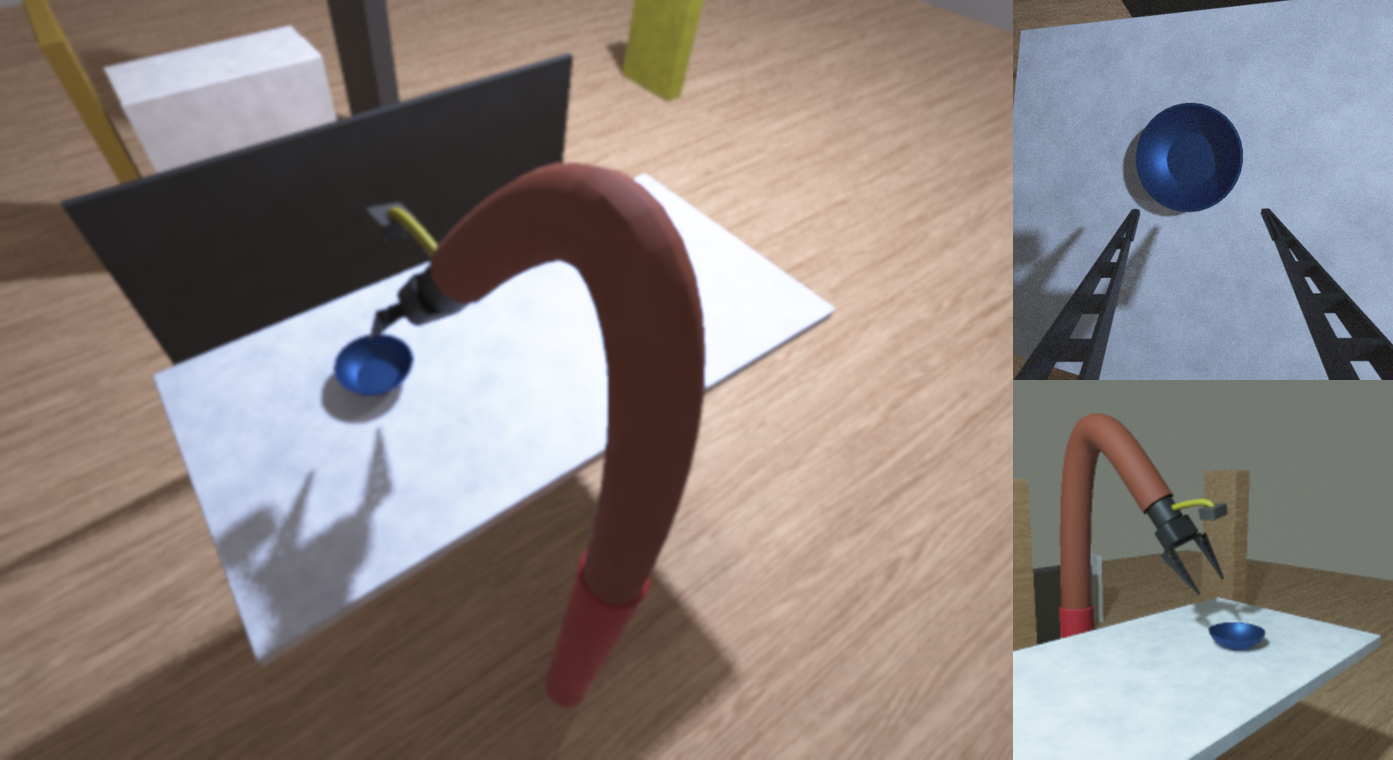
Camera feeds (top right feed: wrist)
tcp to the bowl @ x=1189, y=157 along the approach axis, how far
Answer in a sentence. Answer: Along the gripper's pointing direction, the bowl @ x=1189, y=157 lies ahead of the fingertips by 14.0 cm.
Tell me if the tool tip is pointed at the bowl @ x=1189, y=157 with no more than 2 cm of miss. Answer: no
